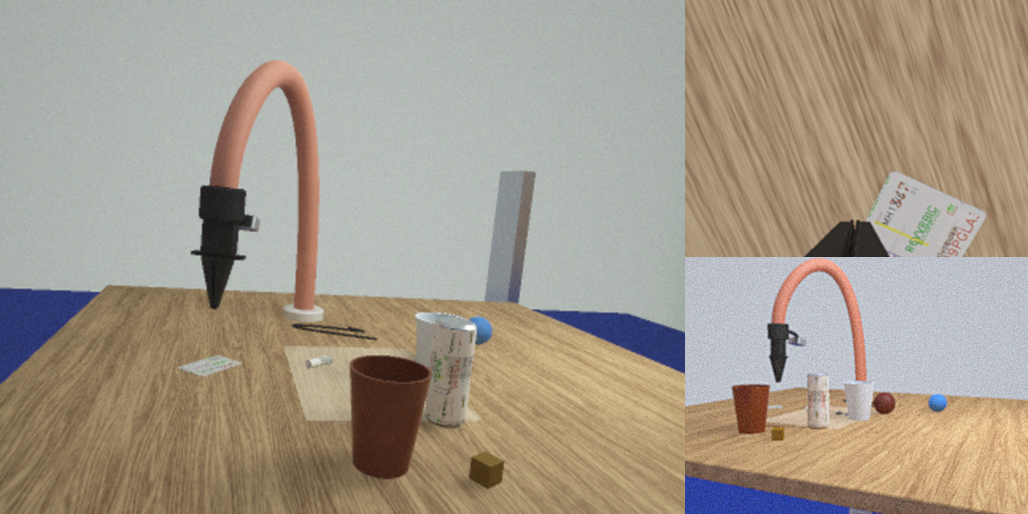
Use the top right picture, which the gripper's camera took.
Checking: how far is the spot at (791, 92) from the card at (923, 234)?
a) 30.2 centimeters b) 17.2 centimeters c) 9.8 centimeters
Answer:
c
dist the spot at (752, 152) to the spot at (800, 218)?
a) 1.1 centimeters b) 4.2 centimeters c) 8.3 centimeters d) 2.1 centimeters
Answer:
b
Camera distance of the card at (923, 234)?
a) 10.6 centimeters b) 22.1 centimeters
Answer:
b
the depth at the spot at (800, 218)?
a) 43.9 centimeters b) 22.5 centimeters
Answer:
b
